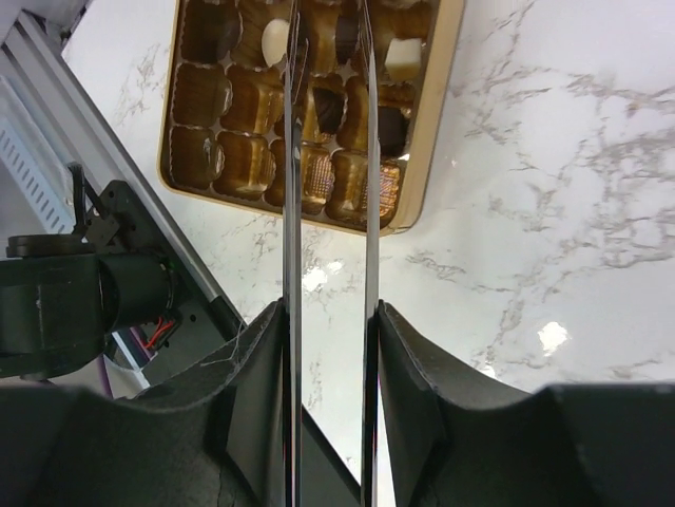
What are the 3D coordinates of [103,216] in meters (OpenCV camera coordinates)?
(-0.210, -0.035, 0.372)

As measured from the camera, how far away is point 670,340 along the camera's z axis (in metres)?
0.234

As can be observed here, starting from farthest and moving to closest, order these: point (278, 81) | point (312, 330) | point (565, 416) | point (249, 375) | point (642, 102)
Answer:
point (312, 330)
point (278, 81)
point (642, 102)
point (249, 375)
point (565, 416)

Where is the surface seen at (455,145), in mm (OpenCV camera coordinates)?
(78, -72, 270)

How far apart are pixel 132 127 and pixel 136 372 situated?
228mm

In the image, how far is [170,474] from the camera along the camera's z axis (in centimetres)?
5.1

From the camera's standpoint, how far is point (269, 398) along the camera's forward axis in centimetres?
10.5

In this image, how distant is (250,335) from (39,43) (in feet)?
1.543

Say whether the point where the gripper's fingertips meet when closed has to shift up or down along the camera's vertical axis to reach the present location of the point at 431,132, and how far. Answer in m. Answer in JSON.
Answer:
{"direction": "up", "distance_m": 0.097}

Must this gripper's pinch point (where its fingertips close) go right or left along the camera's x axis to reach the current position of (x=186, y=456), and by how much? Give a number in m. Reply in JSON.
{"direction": "left", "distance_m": 0.017}

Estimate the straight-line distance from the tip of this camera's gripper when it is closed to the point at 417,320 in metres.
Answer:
0.153

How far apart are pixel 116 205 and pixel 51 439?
0.390m

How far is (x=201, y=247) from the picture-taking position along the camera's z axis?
354mm

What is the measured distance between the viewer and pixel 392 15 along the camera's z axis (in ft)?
0.784

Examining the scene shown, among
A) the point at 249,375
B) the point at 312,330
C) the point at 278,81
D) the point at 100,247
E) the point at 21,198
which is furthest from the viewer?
the point at 21,198

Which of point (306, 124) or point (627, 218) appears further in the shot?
point (306, 124)

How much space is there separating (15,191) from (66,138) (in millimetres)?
99

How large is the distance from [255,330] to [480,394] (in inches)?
2.56

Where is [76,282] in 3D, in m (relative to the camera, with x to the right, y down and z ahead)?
(-0.161, 0.017, 0.254)

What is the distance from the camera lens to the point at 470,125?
0.869ft

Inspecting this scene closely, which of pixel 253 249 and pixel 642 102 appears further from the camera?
pixel 253 249

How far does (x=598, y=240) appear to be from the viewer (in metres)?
0.243

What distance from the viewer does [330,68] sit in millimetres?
279

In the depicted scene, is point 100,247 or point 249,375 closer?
point 249,375

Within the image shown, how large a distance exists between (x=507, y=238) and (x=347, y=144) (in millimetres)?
118

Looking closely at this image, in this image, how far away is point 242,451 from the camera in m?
0.076

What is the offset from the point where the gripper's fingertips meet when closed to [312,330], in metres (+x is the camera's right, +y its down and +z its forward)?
(-0.016, 0.038, 0.171)
